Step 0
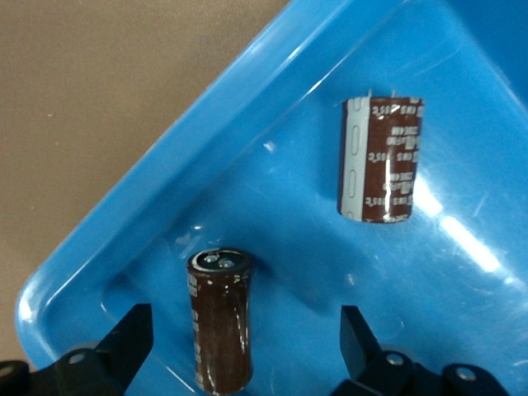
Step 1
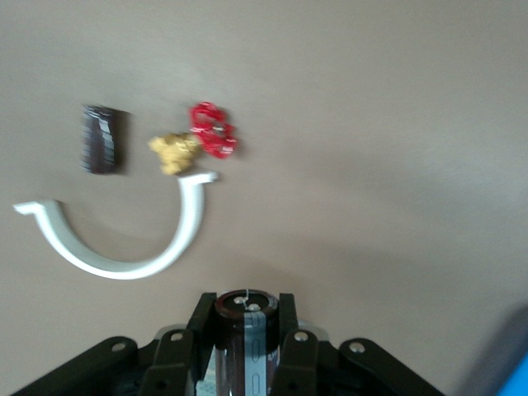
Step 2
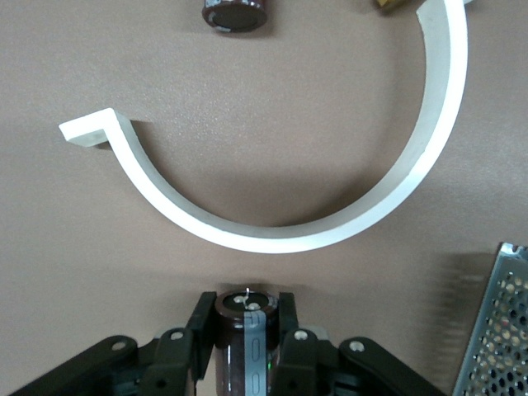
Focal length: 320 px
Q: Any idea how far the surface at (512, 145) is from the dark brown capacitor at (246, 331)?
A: approx. 159 mm
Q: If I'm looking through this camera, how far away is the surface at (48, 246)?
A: approx. 172 mm
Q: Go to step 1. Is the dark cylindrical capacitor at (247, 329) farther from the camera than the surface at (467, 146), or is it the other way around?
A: the surface at (467, 146)
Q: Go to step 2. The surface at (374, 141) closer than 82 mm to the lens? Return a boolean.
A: false
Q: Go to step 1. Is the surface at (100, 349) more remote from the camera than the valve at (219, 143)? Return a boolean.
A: false
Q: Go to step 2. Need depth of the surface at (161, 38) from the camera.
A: approx. 156 mm
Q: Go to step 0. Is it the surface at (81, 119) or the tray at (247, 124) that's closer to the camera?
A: the tray at (247, 124)
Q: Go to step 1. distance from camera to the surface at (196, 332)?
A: approx. 124 mm
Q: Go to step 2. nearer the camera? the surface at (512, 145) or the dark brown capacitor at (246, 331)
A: the dark brown capacitor at (246, 331)
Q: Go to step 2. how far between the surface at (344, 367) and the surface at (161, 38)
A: approx. 165 mm
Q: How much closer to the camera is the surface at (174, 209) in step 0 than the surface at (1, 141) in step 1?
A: 176 mm
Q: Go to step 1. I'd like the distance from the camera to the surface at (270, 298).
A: approx. 148 mm
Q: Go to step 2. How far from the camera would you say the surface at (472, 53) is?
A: approx. 155 mm
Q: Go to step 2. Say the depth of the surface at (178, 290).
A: approx. 174 mm
